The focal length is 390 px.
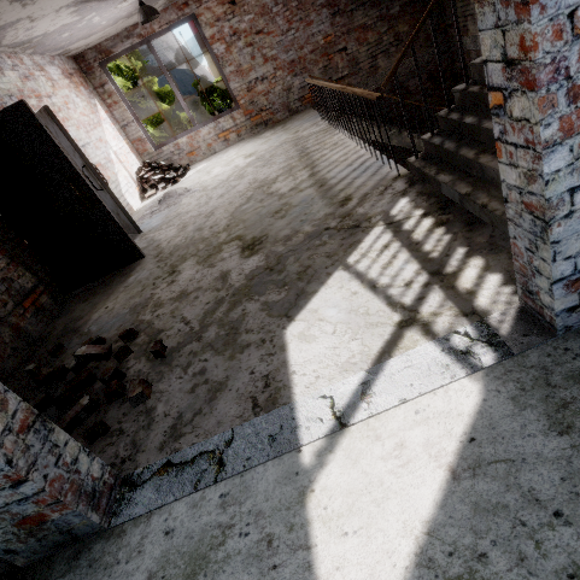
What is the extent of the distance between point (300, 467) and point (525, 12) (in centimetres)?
188

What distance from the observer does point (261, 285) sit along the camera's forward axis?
342cm

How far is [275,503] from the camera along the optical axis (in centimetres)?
169

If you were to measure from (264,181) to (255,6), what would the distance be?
5.92 m

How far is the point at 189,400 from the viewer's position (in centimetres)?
255

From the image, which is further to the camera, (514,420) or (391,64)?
(391,64)

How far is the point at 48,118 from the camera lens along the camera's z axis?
617 centimetres

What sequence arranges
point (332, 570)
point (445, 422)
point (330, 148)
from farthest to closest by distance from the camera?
point (330, 148), point (445, 422), point (332, 570)

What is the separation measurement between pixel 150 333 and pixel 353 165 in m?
3.17

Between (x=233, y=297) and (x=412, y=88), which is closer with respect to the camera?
(x=233, y=297)

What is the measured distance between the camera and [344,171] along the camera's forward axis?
493 centimetres

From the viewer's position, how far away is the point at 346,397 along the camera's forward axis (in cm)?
197

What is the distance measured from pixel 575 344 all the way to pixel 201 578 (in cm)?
189

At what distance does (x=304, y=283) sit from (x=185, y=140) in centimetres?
909

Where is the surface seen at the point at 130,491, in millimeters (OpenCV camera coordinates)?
(-852, 1094, 2145)

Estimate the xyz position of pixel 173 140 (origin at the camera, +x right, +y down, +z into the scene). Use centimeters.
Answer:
(-308, -400, 1086)

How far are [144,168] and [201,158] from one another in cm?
152

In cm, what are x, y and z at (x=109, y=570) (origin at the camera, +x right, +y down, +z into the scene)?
(-82, 129, 182)

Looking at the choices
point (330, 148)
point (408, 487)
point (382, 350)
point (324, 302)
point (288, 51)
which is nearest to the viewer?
point (408, 487)

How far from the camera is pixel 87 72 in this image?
990 cm

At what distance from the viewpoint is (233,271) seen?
392 centimetres

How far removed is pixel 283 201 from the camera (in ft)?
16.4
